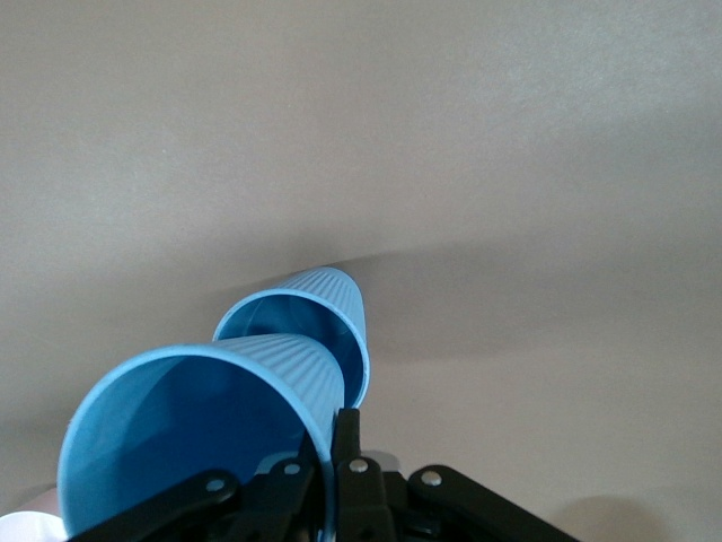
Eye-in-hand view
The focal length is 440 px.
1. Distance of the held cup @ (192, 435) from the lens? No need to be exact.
approx. 18 centimeters
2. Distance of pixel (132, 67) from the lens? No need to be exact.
approx. 29 centimeters
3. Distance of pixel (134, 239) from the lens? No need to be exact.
approx. 32 centimeters
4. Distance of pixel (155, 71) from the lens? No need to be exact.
approx. 29 centimeters
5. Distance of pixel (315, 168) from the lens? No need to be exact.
approx. 30 centimeters
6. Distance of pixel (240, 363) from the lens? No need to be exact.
approx. 12 centimeters
